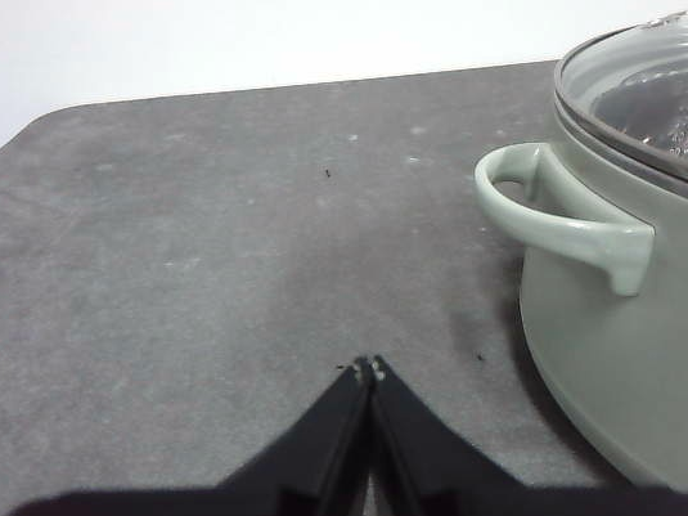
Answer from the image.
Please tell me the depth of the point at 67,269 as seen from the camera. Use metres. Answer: 0.413 m or so.
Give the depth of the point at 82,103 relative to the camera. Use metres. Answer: Its depth is about 0.757 m.
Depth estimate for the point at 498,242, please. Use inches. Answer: 15.4 in, roughly.
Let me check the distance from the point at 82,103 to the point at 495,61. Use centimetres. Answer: Looks like 52.8 cm.
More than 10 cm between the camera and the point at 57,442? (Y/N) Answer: Y.
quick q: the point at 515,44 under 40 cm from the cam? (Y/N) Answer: N.
